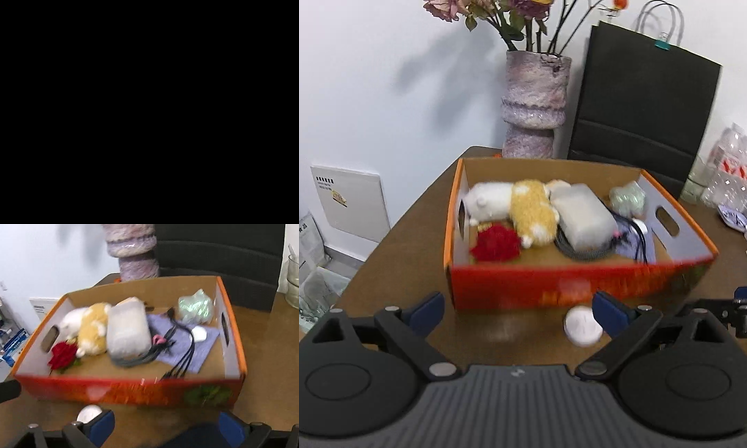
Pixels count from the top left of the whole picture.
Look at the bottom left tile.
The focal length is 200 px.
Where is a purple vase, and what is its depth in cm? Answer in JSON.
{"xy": [130, 231], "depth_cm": 33.9}
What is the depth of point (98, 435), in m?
0.101
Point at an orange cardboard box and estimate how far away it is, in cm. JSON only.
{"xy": [124, 388], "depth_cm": 21.5}
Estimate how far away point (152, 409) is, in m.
0.249
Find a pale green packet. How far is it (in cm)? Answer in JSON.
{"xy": [195, 306], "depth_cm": 30.5}
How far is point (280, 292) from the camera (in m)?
0.399
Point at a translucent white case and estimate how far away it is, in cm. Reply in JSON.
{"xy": [127, 329], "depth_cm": 27.3}
